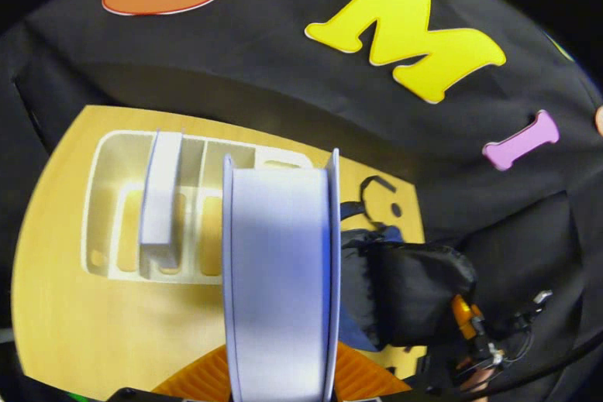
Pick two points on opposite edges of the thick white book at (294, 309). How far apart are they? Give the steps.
Real span: about 4.3 cm
Opposite edges: (224, 309), (339, 309)
Apparent span = 339 - 224 = 115 px
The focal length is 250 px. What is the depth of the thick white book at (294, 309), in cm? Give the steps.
Distance from the camera = focal length * real span / apparent span = 250 * 4.3 / 115 = 9.3 cm
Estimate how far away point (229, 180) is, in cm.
9.0
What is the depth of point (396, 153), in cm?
62.3
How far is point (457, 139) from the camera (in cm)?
47.1
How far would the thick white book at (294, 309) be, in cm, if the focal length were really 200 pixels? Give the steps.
Distance from the camera = focal length * real span / apparent span = 200 * 4.3 / 115 = 7.5 cm
